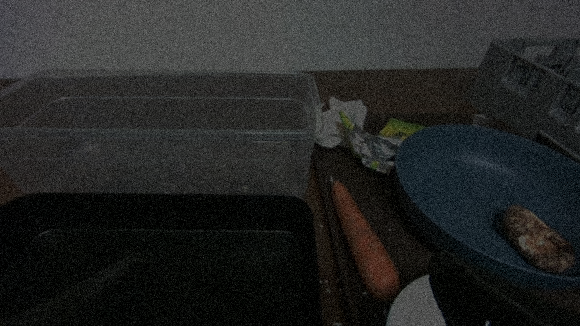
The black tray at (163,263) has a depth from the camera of 255 millimeters.
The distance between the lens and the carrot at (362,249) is 245 millimeters.
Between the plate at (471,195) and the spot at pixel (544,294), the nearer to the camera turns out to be the spot at pixel (544,294).
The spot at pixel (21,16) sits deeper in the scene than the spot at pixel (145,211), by 217 millimeters.
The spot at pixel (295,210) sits 270 millimeters from the camera.
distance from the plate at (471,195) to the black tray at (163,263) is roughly 327 millimeters
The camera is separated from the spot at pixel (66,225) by 278 millimeters.
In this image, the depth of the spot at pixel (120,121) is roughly 382 millimeters.
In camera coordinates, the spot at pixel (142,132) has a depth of 244 millimeters.
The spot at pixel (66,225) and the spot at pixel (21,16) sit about 441 millimeters from each other.
